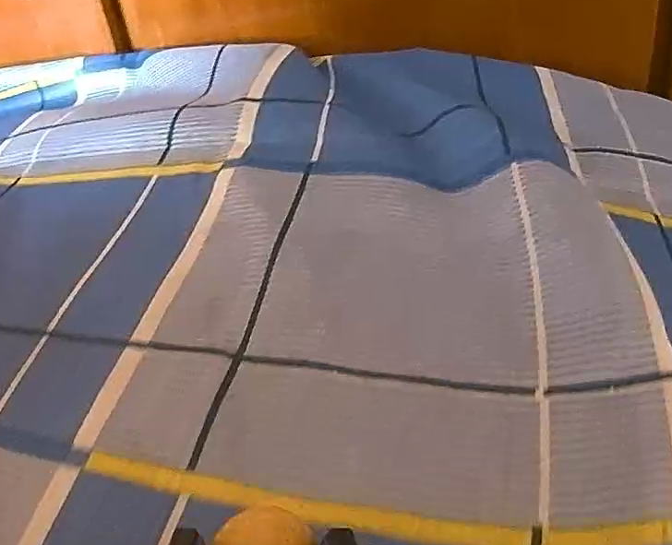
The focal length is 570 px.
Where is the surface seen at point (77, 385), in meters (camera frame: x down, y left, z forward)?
(0.036, 0.086, 0.172)

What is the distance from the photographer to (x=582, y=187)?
219mm

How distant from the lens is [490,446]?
14.7cm

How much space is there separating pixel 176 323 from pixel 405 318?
7.9 cm

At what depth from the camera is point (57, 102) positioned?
0.41 metres

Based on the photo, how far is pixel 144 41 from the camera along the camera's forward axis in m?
0.40

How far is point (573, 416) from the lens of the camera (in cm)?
14.8

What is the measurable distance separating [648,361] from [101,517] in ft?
0.54

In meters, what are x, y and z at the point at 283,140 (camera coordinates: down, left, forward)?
(-0.065, 0.024, 0.272)

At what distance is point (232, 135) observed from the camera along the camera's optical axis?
0.28 metres

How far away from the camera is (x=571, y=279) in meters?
0.18

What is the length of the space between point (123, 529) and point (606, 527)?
4.97 inches

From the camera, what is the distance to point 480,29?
355 millimetres

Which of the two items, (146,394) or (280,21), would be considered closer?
(146,394)

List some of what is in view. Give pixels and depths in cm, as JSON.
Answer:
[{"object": "checked sheet", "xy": [459, 350], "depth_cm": 17.4}]

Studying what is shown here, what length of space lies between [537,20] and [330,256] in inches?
10.06

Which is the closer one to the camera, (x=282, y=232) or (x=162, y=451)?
(x=162, y=451)
